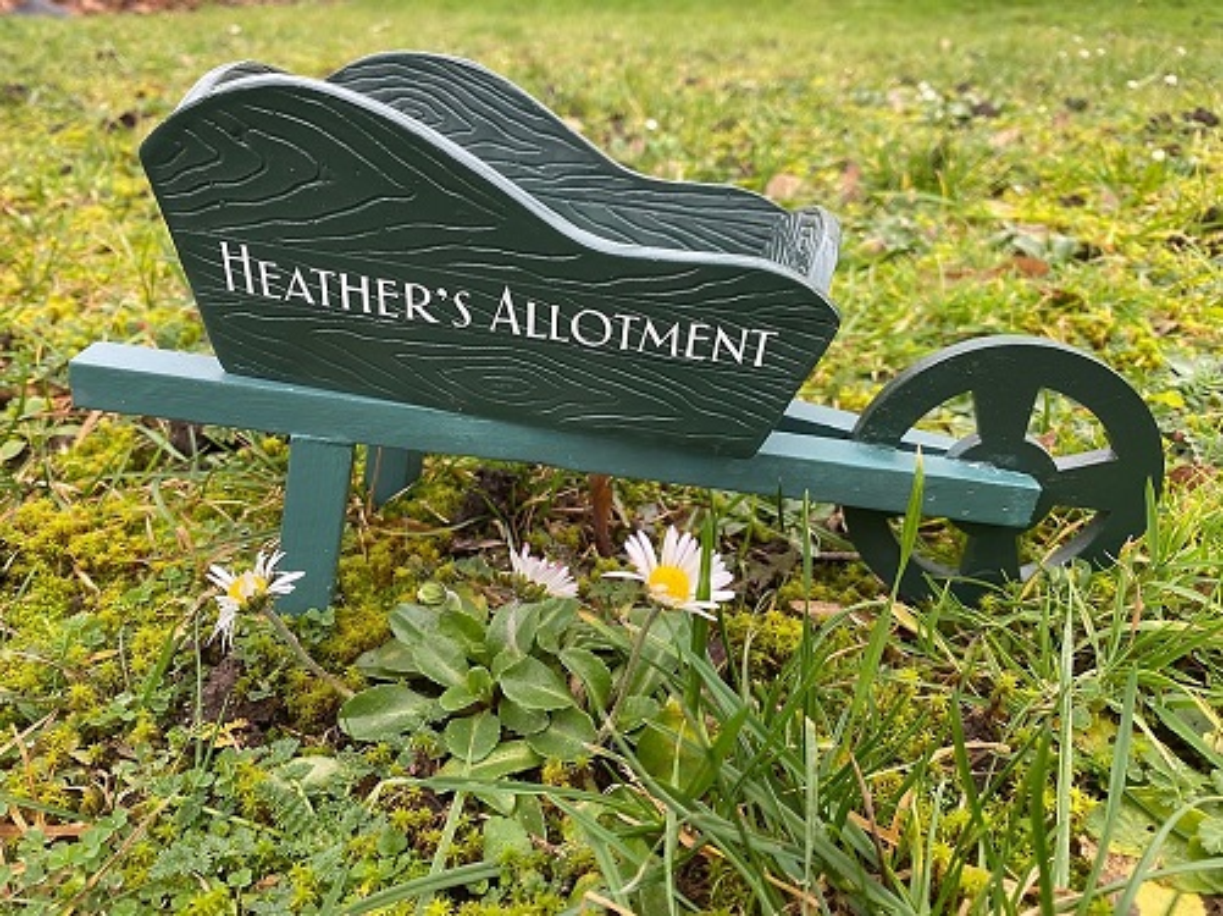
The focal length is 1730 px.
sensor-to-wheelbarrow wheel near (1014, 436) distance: 0.383 m
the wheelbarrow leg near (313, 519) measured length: 0.037 m
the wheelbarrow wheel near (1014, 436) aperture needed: 0.073 m
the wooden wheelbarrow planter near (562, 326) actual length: 0.215 m
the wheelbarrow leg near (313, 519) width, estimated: 0.013 m
